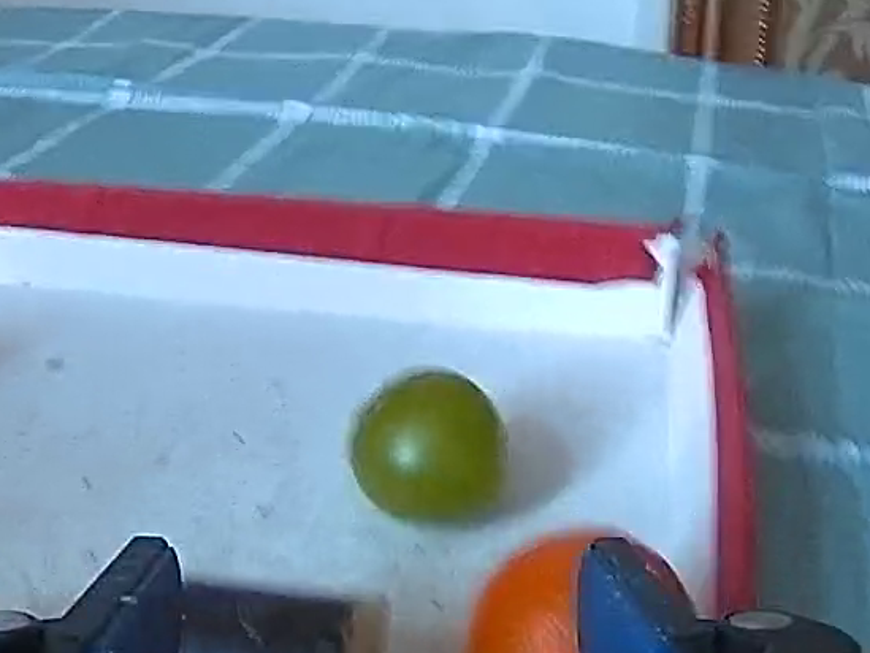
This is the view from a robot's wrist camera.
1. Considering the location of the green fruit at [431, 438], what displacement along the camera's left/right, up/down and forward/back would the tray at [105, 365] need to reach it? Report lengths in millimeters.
87mm to the right / 10mm down / 72mm back
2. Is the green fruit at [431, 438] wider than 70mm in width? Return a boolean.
false
